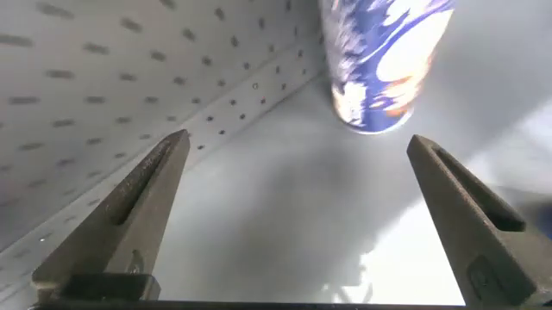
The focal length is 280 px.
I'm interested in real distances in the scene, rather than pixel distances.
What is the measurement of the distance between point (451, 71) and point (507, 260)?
0.32 metres

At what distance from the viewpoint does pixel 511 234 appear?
7.6 cm

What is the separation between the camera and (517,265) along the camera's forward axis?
0.07m

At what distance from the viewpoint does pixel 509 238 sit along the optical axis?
2.94 inches

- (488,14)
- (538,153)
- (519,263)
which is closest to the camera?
(519,263)

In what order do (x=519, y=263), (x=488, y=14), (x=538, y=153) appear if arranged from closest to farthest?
1. (x=519, y=263)
2. (x=538, y=153)
3. (x=488, y=14)

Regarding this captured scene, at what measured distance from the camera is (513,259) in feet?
0.23

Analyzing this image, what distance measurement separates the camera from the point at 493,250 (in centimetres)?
7.6

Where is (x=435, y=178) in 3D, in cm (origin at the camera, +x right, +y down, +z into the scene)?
(5.9, 0.8, 10.5)

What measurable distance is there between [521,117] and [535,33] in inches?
5.26

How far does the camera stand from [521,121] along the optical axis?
0.910 ft

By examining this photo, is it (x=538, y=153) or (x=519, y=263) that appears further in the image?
(x=538, y=153)

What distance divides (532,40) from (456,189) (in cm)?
36.6

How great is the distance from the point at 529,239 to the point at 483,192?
19mm

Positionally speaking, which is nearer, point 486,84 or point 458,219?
point 458,219

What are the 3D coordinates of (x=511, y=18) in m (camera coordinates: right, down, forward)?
(0.294, -0.175, 0.349)

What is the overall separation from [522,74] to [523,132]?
0.259 ft

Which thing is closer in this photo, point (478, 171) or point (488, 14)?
point (478, 171)

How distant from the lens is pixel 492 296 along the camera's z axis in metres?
0.08

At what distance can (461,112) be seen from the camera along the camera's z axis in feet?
0.96

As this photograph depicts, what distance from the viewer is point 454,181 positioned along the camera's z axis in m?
0.10

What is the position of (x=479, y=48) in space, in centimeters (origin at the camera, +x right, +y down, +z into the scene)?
(24.2, -13.1, 33.3)

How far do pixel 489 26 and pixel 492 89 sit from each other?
10.8 cm
